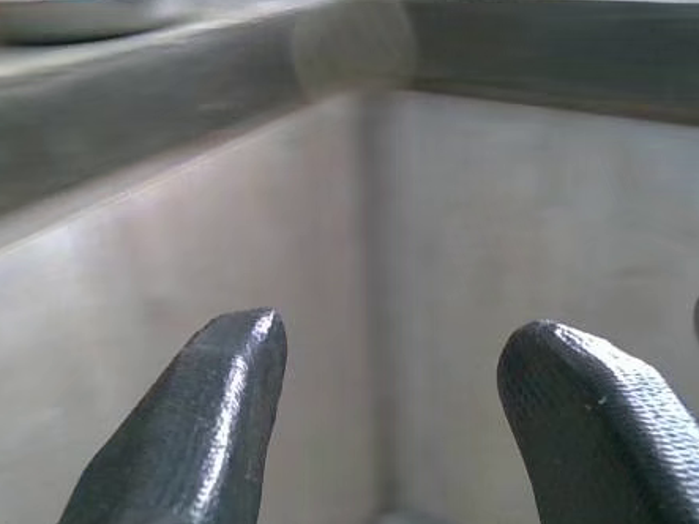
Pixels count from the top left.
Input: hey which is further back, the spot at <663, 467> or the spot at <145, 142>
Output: In terms of distance to the camera, between the spot at <663, 467> and the spot at <145, 142> the larger belongs to the spot at <145, 142>.
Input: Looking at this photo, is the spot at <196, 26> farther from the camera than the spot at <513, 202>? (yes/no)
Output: No.
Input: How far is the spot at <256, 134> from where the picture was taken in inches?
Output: The picture puts the spot at <256, 134> at a depth of 21.0 in.
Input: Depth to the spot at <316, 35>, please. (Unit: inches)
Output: The distance between the lens and the spot at <316, 35> is 22.1 in.
